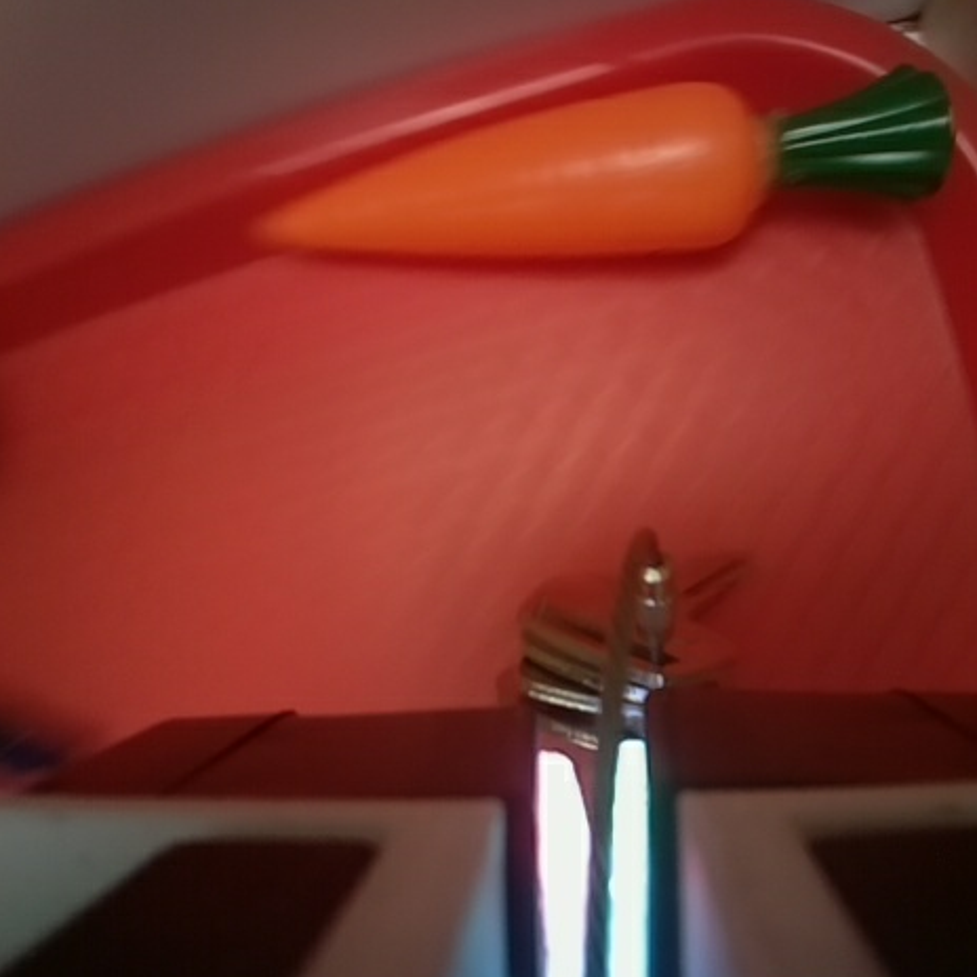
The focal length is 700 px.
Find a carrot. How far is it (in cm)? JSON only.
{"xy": [655, 169], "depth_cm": 11.1}
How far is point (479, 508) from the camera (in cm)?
14.0
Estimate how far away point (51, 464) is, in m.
0.142
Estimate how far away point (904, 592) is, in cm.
13.9
